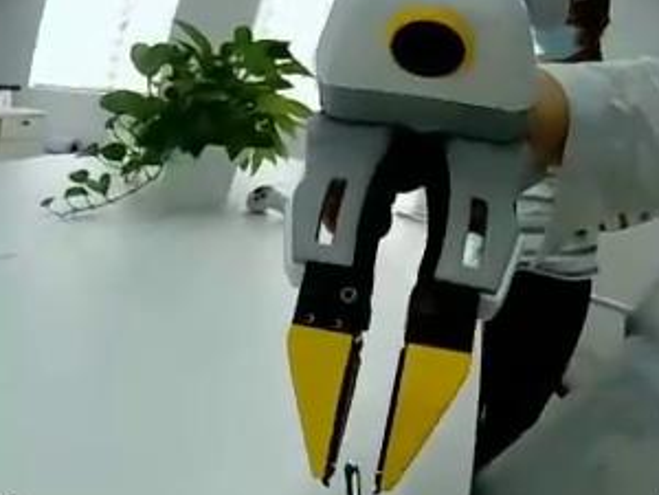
Compared with the spot at (326, 194), is the spot at (1, 474) closer to the camera?
a. Yes b. No
Answer: b
Compared with the spot at (192, 282), is the spot at (66, 298) closer to the camera?
a. No b. Yes
Answer: b
Compared with the spot at (62, 84), is the spot at (453, 247) closer to the camera?
a. Yes b. No
Answer: a
Distance from the spot at (66, 298) to the spot at (1, 474)?
a. 0.257 m b. 0.385 m
Answer: a
Checking: how far is the spot at (143, 364) from my camera right now?
a. 0.168 m b. 0.361 m c. 0.037 m d. 0.078 m
Answer: b
